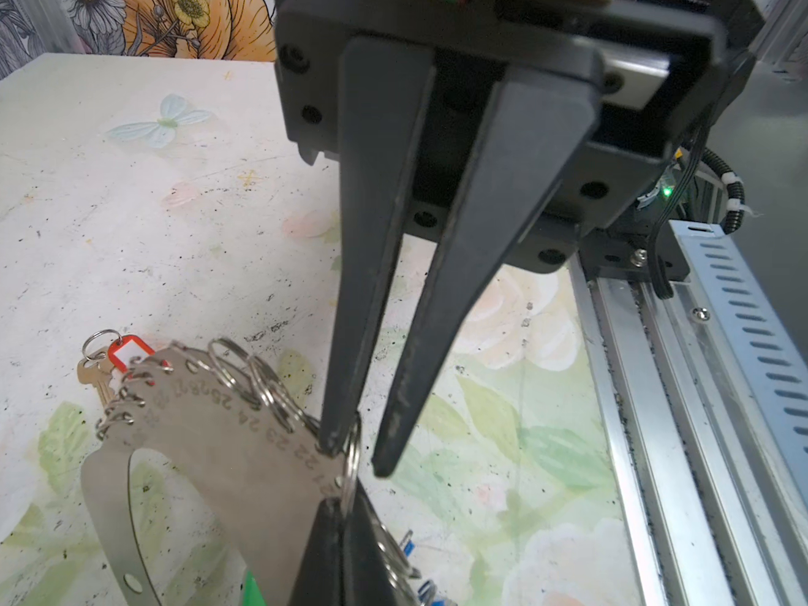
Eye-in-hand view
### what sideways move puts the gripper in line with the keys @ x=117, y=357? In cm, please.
15 cm left

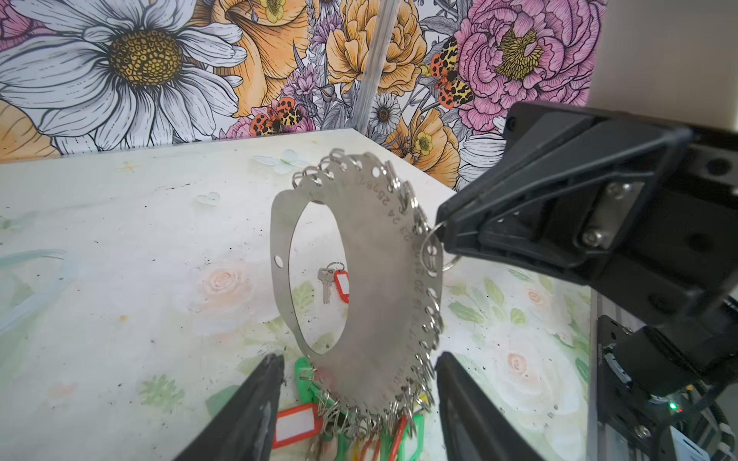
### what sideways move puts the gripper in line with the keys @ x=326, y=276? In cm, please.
4 cm left

